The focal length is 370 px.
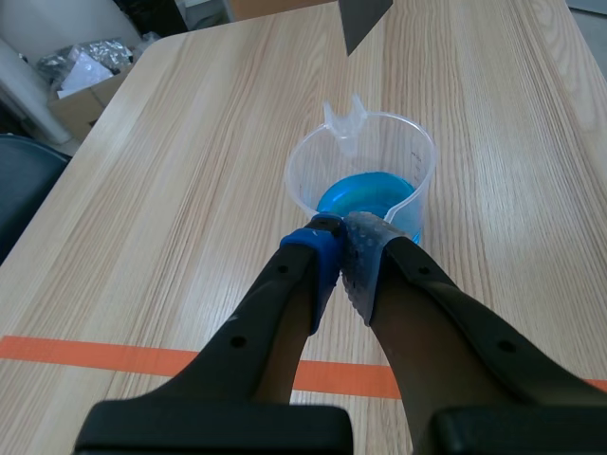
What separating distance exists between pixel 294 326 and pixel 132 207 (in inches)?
14.45

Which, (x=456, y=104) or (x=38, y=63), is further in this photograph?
(x=38, y=63)

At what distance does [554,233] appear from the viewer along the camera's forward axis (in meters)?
0.264

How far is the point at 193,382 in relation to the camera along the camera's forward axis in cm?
6.0

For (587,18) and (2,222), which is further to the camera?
(587,18)

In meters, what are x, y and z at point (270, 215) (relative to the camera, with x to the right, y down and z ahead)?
(-0.033, -0.017, 0.343)

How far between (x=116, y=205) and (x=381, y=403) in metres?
0.343

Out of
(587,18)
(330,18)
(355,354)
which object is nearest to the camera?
(355,354)

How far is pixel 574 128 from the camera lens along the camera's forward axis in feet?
1.022

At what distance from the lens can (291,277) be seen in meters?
0.090

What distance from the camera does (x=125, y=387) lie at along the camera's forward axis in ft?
0.917

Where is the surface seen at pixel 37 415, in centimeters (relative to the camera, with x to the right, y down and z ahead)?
(-20.7, 14.0, 28.4)

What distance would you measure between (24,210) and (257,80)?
1.109 feet

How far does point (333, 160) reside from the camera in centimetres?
28.1

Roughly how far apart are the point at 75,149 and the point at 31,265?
1.992 meters

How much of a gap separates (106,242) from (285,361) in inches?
14.10

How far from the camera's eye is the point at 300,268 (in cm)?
9.3

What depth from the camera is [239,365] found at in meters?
0.063

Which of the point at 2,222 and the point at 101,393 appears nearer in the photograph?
the point at 101,393

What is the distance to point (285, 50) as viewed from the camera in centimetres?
51.2

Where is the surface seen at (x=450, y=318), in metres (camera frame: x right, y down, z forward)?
(0.029, 0.017, 0.075)

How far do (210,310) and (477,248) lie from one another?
211 mm

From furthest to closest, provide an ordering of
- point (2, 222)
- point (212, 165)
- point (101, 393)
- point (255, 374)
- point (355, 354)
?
point (2, 222) > point (212, 165) > point (101, 393) > point (355, 354) > point (255, 374)
